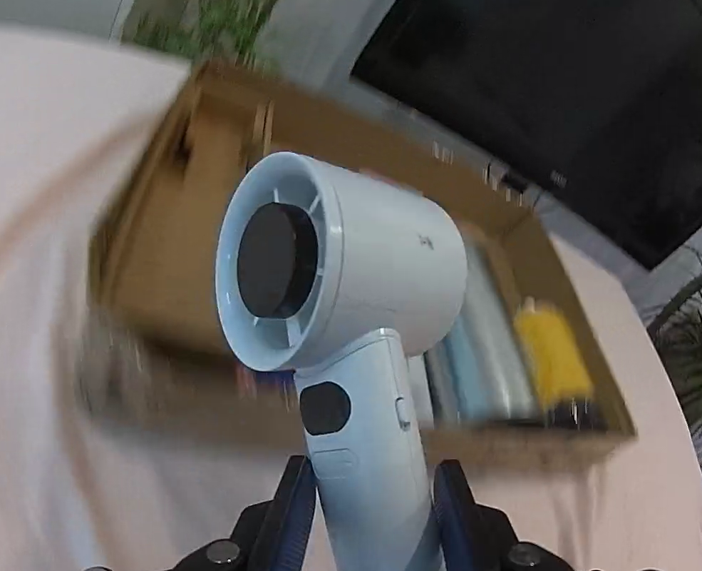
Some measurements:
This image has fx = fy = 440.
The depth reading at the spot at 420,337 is 11.6 cm.
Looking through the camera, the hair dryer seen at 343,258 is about 9.9 cm away.
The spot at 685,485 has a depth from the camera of 52.5 cm.
